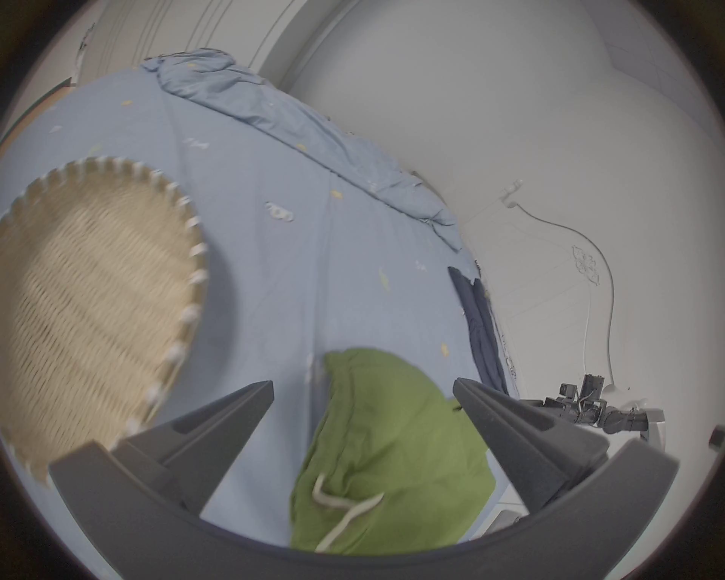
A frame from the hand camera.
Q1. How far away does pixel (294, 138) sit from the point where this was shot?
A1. 42 centimetres

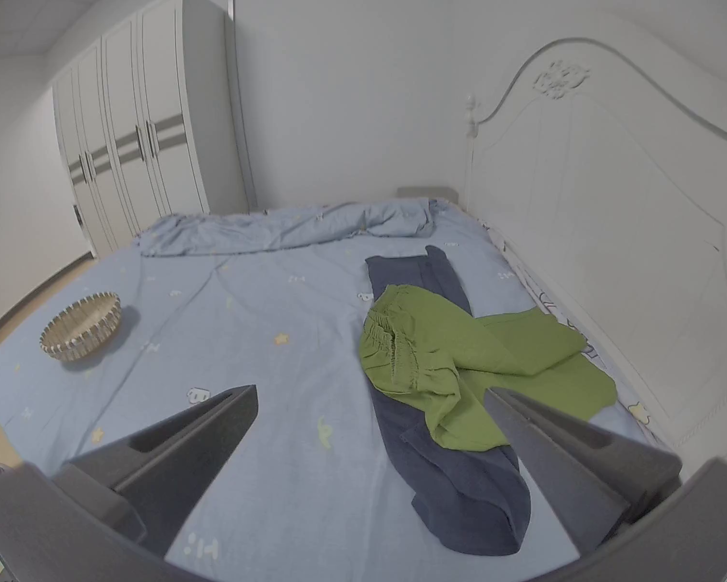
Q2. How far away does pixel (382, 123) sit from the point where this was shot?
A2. 148 centimetres

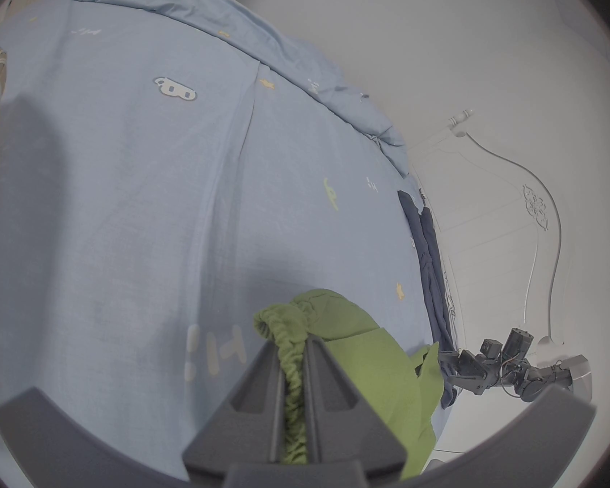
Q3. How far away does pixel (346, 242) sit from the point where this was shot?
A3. 24 centimetres

